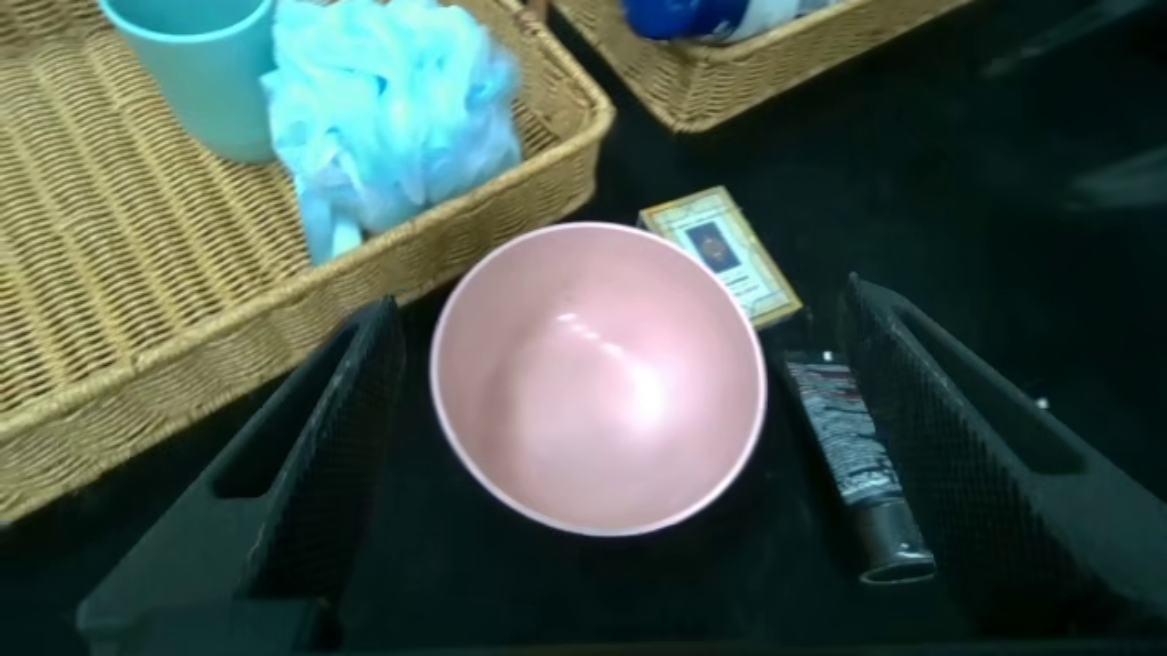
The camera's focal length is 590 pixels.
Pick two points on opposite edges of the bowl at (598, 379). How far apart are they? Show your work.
Physical size: about 14.7 cm
Opposite edges: (479, 262), (715, 498)
Size in the image = sqrt((715 - 479)^2 + (498 - 262)^2) = 334 px
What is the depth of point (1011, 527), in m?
0.074
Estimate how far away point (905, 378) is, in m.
0.095
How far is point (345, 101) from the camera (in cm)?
26.5
